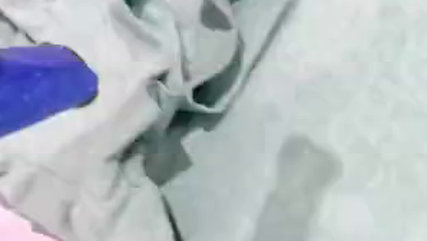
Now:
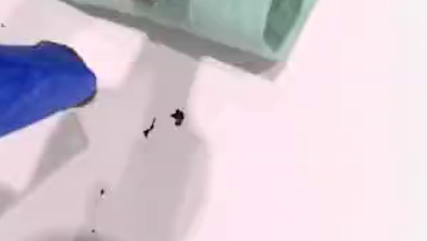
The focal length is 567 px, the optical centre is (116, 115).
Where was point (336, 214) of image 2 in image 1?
out of view
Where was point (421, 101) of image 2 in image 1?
out of view
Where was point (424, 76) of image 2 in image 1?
out of view
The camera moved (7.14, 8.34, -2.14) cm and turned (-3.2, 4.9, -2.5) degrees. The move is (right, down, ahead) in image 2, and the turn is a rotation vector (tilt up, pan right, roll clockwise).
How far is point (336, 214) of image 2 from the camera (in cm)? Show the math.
Match in image 1: out of view, so can't triangulate
Depth by eye ≈ 8.7 cm
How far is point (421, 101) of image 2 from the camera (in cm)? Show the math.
Match in image 1: out of view, so can't triangulate
Depth by eye ≈ 8.4 cm
